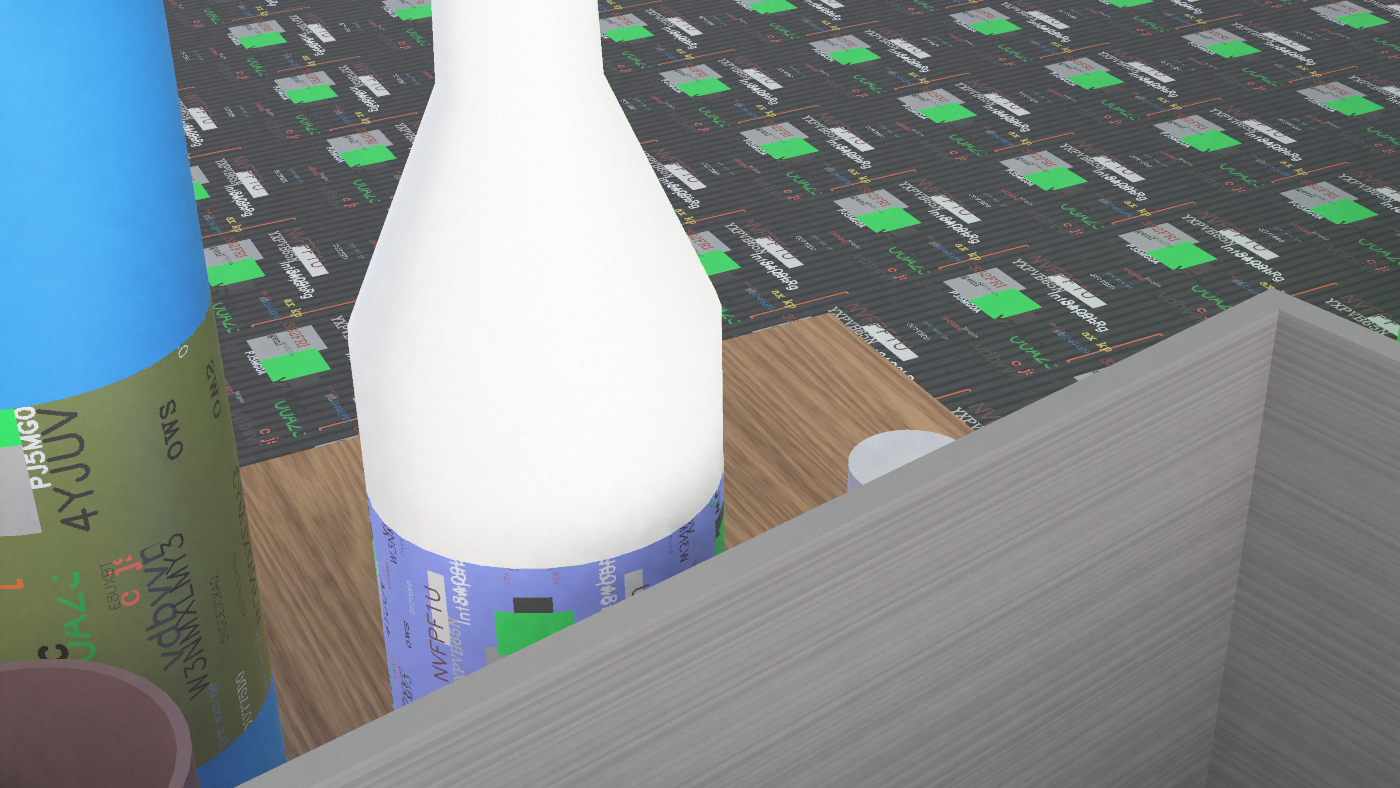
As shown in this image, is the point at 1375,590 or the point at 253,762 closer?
the point at 1375,590

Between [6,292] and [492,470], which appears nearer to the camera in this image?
[492,470]

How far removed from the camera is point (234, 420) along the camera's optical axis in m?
1.932

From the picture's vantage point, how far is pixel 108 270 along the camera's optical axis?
0.426 m

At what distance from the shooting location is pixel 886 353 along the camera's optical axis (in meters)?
2.027

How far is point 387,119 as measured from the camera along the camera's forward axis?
259.4 centimetres

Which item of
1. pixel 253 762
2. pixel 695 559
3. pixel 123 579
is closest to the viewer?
pixel 695 559

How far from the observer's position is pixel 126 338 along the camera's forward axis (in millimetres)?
435

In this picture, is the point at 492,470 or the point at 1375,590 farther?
the point at 1375,590

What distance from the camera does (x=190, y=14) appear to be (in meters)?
2.964

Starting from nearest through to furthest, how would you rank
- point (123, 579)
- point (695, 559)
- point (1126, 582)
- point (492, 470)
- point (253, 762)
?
point (492, 470)
point (695, 559)
point (1126, 582)
point (123, 579)
point (253, 762)

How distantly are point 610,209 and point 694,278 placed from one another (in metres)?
0.028

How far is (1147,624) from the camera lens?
0.444 meters

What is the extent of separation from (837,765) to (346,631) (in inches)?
10.33

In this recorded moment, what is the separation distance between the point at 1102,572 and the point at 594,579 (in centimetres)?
11.5

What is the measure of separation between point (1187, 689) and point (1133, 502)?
0.073m

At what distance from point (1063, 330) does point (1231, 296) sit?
0.208 meters

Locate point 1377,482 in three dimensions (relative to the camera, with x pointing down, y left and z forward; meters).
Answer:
(0.019, -0.147, 0.421)

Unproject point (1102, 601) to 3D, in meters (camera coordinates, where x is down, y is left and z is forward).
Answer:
(0.046, -0.089, 0.428)

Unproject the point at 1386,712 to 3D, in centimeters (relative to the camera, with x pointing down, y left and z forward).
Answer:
(7.2, -15.6, 44.1)

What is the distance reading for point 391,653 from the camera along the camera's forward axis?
0.419 m

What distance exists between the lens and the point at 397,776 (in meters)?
0.310

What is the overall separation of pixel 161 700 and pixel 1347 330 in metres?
0.266
